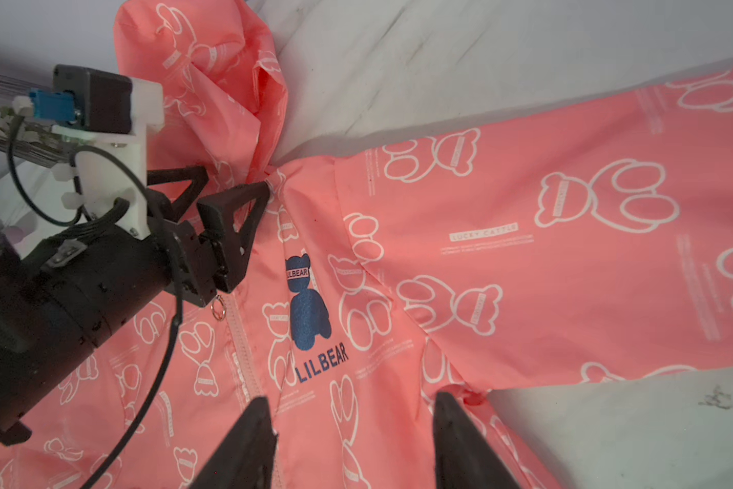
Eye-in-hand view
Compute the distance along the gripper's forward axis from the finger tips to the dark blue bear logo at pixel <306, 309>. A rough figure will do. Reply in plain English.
Around 152 mm forward.

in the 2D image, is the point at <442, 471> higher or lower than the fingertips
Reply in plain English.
In the 2D image, the point at <442, 471> appears lower than the fingertips.

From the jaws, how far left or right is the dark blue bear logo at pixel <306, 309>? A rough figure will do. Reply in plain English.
Looks like 36 mm left.

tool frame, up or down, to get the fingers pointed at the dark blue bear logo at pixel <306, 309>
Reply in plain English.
You'd move down.

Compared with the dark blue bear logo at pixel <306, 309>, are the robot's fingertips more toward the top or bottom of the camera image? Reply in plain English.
The robot's fingertips are nearer the bottom of the camera image than the dark blue bear logo at pixel <306, 309>.

